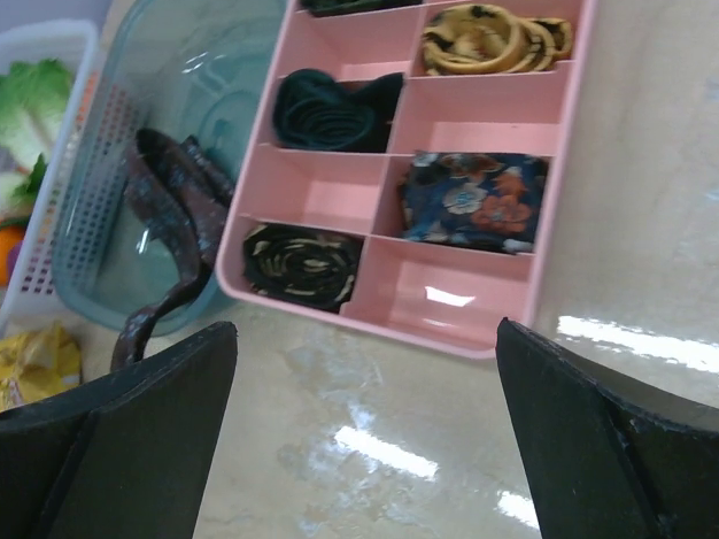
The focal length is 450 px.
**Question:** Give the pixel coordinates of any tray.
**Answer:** (451, 331)

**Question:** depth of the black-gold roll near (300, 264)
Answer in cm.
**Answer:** around 37.5 centimetres

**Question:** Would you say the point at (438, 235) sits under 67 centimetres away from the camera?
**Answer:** yes

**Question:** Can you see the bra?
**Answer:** no

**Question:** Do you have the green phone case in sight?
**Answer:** no

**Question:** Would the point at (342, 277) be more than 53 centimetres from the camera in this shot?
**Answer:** no

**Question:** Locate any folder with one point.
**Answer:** I can't see the folder here.

